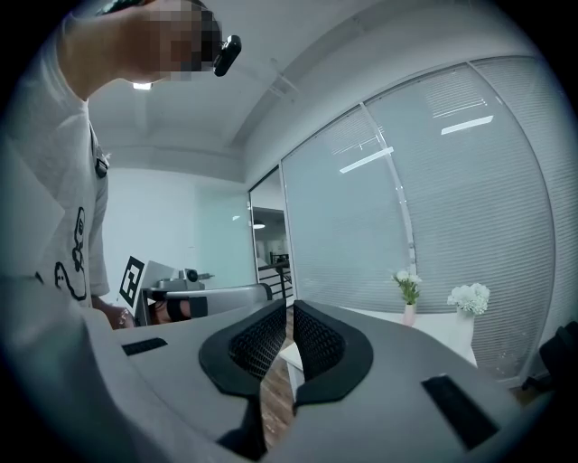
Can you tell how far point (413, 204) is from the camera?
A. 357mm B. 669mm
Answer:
B
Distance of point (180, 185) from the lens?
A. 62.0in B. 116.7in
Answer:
A
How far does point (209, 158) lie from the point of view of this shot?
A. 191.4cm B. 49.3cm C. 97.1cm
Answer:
A
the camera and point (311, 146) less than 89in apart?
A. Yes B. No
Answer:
A
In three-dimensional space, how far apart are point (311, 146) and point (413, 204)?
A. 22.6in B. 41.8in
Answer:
B
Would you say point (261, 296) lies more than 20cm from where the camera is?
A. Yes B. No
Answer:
B
